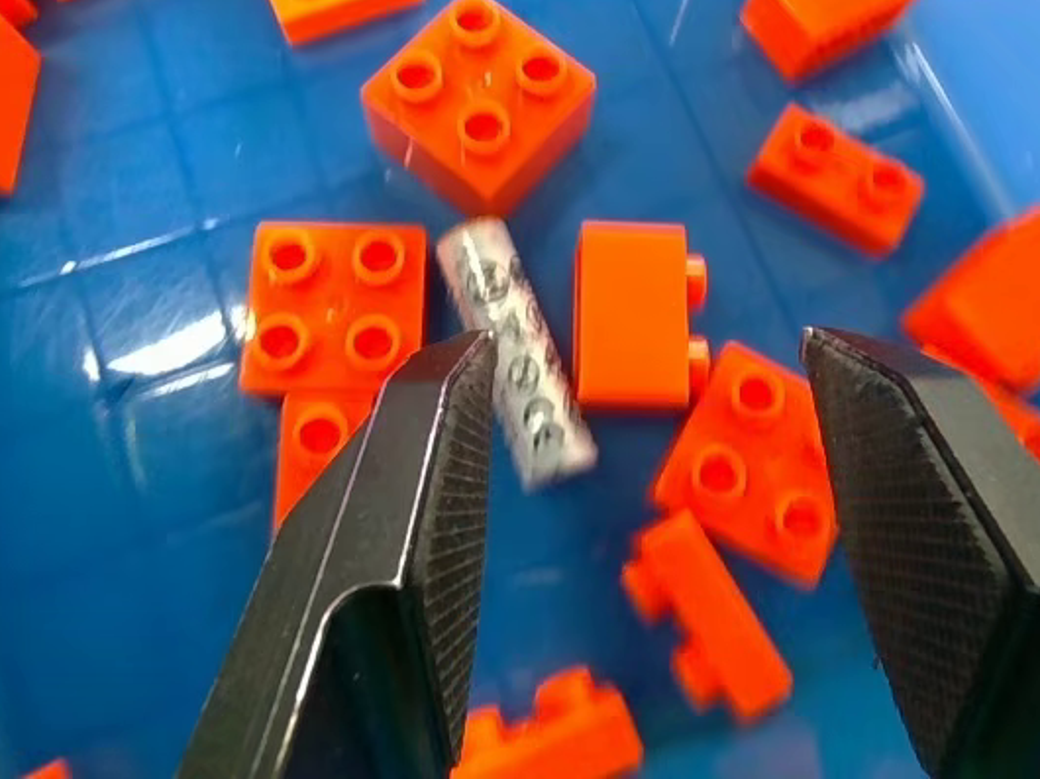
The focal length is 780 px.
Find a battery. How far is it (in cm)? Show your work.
Location: (546, 430)
Opposite edges: (467, 222), (563, 477)
Size in the image = √((563 - 467)² + (477 - 222)²) = 272 px
Actual size ≈ 4.8 cm
Depth = focal length · actual size / size in the image = 780 · 4.8 / 272 = 13.8 cm
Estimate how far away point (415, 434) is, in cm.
7.3
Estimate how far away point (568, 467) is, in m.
0.130
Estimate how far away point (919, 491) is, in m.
0.072
